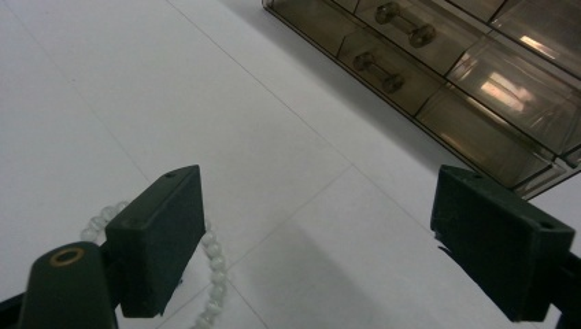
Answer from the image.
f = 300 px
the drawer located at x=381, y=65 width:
3.0 cm
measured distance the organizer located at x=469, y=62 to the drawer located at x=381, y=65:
5.2 cm
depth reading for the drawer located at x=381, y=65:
19.7 cm
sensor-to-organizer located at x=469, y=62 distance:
16.1 cm
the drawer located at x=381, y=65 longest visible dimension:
6.8 cm
